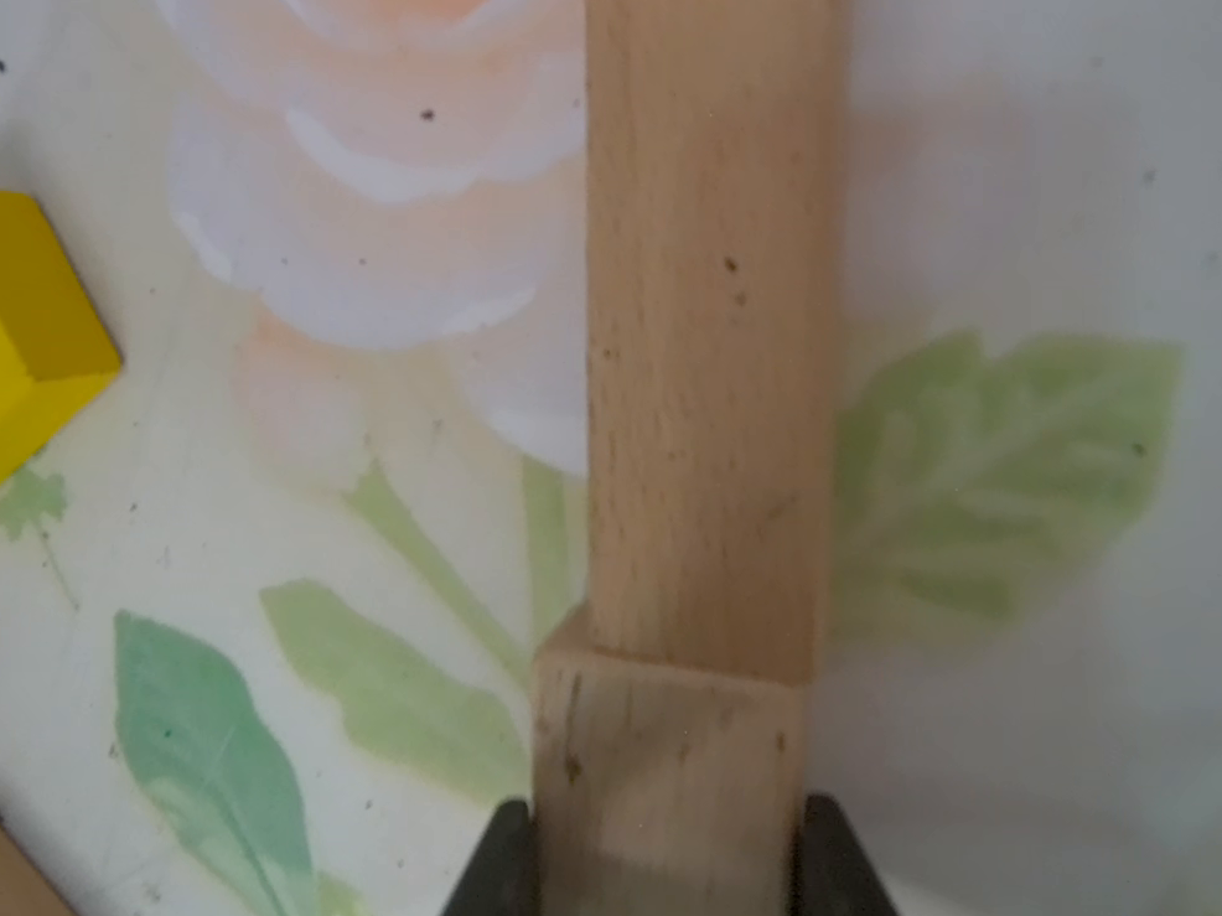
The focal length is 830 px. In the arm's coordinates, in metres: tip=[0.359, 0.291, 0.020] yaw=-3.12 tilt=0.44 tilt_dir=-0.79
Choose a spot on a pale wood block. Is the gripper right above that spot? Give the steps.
Pale wood block: at (667, 787)
Spot straight below the gripper: (668, 828)
Gap right in the picture ≈ 0.002 m
Gap up in the picture ≈ 0.010 m
Picture right, in the arm's axes = (cos(yaw), sin(yaw)) = (cos(-3.12), sin(-3.12)) = (-1.000, -0.022)
Picture up, in the arm's axes = (-sin(yaw), cos(yaw)) = (0.022, -1.000)
Move = gap right × picture right + gap up × picture up = 0.002 × (-1.000, -0.022) + 0.010 × (0.022, -1.000) = (-0.002, -0.010) m
Target = tip + move = (0.359, 0.291) + (-0.002, -0.010) = (0.357, 0.281) m
Length of the move = √((-0.002)² + (-0.010)²) = 0.010 m
Lined up (within 0.02 m)? 0.010 < 0.02, so yes
